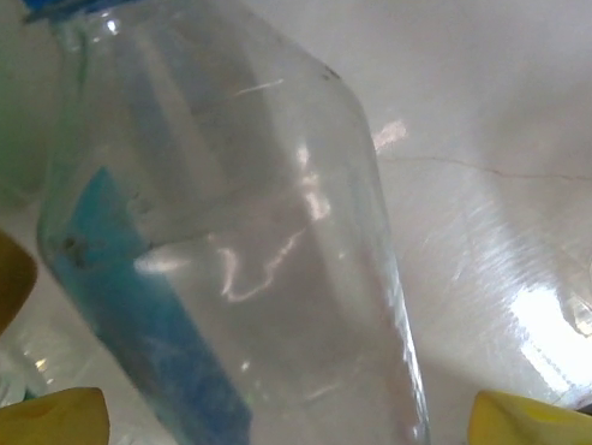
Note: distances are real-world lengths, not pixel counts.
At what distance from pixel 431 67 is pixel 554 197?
58mm

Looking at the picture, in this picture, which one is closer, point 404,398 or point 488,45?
point 488,45

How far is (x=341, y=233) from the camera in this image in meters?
0.124

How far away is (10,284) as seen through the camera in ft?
0.288

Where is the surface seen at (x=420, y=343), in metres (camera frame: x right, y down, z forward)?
(0.042, 0.041, 0.158)

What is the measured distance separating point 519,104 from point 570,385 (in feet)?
0.419

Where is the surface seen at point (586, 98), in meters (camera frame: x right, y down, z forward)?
(0.075, -0.032, 0.124)

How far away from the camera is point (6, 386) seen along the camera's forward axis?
13.4 centimetres

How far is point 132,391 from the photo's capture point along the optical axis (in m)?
0.144

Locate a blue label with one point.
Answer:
(157, 326)

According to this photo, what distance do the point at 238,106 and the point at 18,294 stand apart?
5.9 cm

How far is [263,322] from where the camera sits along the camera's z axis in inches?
4.90

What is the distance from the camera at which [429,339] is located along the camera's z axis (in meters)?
0.158

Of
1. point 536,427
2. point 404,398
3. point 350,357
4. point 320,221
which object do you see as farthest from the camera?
point 404,398

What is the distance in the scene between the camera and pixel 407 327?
0.152m

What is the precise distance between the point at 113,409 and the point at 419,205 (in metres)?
0.114

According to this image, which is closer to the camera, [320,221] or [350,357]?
[320,221]

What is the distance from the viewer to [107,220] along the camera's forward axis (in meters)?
0.100
